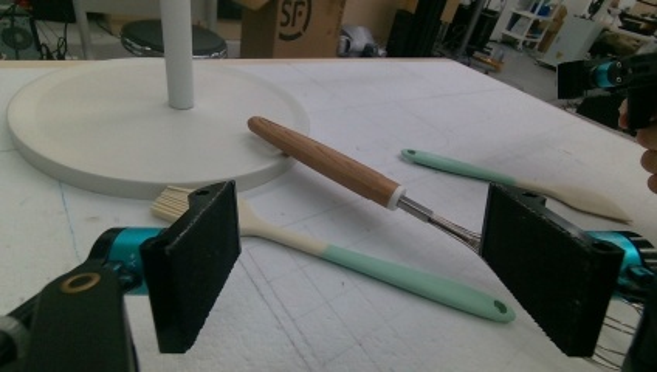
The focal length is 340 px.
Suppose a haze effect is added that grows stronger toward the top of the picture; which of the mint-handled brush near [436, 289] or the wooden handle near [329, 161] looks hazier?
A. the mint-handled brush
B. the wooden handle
B
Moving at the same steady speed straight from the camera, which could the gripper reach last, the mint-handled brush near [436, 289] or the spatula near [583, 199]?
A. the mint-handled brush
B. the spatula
B
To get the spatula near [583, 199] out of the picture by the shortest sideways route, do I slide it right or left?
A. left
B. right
B
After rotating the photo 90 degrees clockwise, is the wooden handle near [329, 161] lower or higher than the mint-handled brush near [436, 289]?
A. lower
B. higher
B
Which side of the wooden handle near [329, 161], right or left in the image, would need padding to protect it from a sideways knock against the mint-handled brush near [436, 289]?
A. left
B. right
B
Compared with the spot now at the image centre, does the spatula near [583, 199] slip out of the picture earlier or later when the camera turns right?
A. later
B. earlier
A
